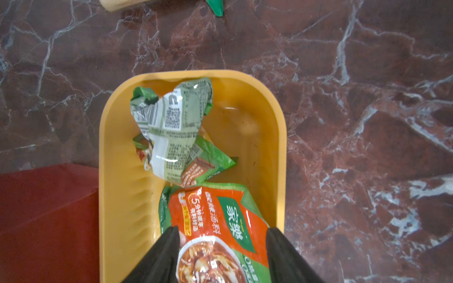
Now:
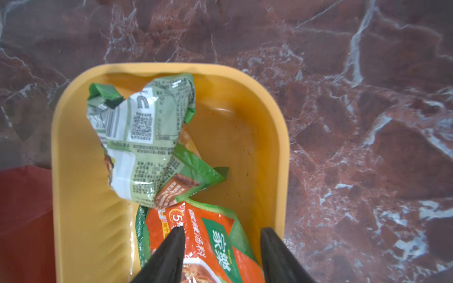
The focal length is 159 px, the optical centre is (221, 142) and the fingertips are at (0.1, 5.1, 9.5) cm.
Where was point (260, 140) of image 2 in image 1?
[264, 133]
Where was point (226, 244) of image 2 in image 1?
[239, 215]
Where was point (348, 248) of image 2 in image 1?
[348, 227]
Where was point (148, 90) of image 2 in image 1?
[177, 90]
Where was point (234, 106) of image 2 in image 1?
[241, 105]
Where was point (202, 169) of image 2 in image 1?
[217, 154]
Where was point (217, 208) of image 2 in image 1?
[230, 185]
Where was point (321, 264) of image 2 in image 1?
[324, 243]
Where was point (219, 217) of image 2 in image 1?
[232, 192]
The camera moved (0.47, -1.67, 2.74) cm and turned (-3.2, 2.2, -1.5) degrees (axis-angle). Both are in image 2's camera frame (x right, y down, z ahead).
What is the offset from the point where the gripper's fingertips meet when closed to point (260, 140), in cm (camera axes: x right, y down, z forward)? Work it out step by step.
In image 1: (264, 133)
Lens distortion: small
Without the rotation = (264, 133) rotated by (3.2, -2.2, 1.5) degrees = (258, 125)
Disparity in y = 125 - 140 = -15 px
Pixels from centre = 125 - 142 = -17 px
Depth = (focal length · move down - pixels from centre · move ahead) / disparity = (159 · (-1.67) - (-17) · 2.74) / (-15) = (-265.53 - (-46.58)) / (-15) = -218.95 / (-15) = 14.6 cm
Right of the camera = (x - centre x) · depth / focal length = (260 - 221) · 14.6 / 159 = 3.6 cm
Down from the camera = (y - centre y) · depth / focal length = (140 - 142) · 14.6 / 159 = -0.2 cm
From the fingertips = (right, down, depth) - fingertips = (3.6, -0.2, 14.6) - (0.1, 5.1, 9.5) = (3.5, -5.3, 5.1) cm
Is that point where the fingertips would close? no
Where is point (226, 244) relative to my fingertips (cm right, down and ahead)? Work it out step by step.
In image 1: (239, 215)
Lens distortion: small
Without the rotation = (239, 215) rotated by (3.2, -2.2, 1.5) degrees = (231, 205)
Disparity in y = 205 - 244 = -39 px
Pixels from centre = 205 - 142 = 63 px
Depth = (focal length · move down - pixels from centre · move ahead) / disparity = (159 · (-1.67) - 63 · 2.74) / (-39) = (-265.53 - 172.62) / (-39) = -438.15 / (-39) = 11.2 cm
Right of the camera ≈ 0.4 cm
Down from the camera ≈ 6.7 cm
From the fingertips = (right, down, depth) - fingertips = (0.4, 6.7, 11.2) - (0.1, 5.1, 9.5) = (0.3, 1.6, 1.7) cm
Is that point where the fingertips would close? no
